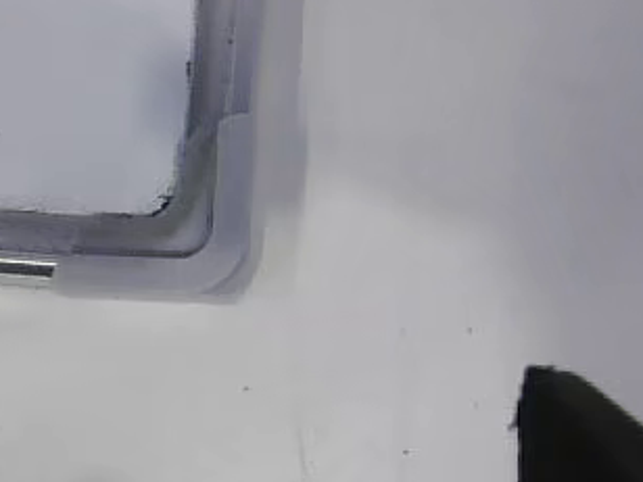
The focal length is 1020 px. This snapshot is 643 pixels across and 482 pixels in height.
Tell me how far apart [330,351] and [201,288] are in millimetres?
40

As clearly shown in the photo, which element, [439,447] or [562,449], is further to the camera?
[439,447]

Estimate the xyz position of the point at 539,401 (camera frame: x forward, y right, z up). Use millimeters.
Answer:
(113, 23, -17)

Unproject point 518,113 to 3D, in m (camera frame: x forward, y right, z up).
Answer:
(0.284, 0.054, 0.035)

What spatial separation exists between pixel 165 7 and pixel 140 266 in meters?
0.074

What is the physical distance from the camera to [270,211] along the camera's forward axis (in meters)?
0.273

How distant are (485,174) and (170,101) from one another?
3.42 inches

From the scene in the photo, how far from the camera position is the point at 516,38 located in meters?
0.288

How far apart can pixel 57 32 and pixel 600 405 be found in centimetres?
20.3

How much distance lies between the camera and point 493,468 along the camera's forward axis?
264 mm

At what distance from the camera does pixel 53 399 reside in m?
0.258

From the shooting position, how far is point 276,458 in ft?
0.854

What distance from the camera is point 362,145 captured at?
0.278 m

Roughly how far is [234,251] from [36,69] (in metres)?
0.074

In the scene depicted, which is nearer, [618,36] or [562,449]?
[562,449]

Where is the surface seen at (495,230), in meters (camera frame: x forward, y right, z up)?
(0.277, 0.046, 0.003)

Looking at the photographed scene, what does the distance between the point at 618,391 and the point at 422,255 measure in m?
0.061

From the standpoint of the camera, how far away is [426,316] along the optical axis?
0.271 meters

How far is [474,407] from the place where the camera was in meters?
0.267

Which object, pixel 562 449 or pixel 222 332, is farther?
pixel 222 332

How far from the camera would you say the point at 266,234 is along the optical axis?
271 mm
